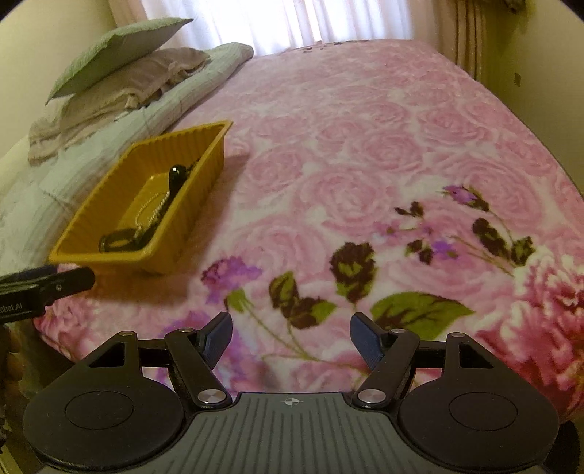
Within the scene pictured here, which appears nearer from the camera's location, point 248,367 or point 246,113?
point 248,367

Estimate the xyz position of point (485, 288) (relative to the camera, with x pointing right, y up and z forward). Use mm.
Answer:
(156, -29, 176)

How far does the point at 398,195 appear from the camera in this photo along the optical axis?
267 millimetres

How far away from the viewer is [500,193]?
9.11 inches

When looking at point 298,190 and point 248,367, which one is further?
point 298,190

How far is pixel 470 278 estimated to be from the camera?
186 millimetres

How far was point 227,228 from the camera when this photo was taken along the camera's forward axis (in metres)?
0.29

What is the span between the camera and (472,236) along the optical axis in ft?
0.69

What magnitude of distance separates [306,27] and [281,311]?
74.35 inches

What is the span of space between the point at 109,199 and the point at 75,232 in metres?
0.08

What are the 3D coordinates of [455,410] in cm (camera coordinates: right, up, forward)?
(3.7, -3.6, 4.6)

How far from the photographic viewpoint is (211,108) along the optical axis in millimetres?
653

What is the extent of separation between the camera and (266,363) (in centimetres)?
18.6

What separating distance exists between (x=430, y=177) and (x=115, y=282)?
389mm

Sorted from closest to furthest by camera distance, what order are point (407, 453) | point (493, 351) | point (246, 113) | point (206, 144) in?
1. point (407, 453)
2. point (493, 351)
3. point (206, 144)
4. point (246, 113)

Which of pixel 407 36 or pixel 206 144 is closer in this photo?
pixel 206 144

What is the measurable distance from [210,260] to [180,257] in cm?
4.1

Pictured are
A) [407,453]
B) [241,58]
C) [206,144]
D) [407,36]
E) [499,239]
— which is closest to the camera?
[407,453]

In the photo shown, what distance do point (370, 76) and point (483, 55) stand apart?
4.875 ft

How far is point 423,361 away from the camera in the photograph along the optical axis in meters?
0.08

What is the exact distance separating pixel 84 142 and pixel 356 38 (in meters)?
1.67

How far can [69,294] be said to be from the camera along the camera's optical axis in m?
0.15

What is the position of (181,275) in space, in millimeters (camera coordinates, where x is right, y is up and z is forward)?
(-110, -24, 261)
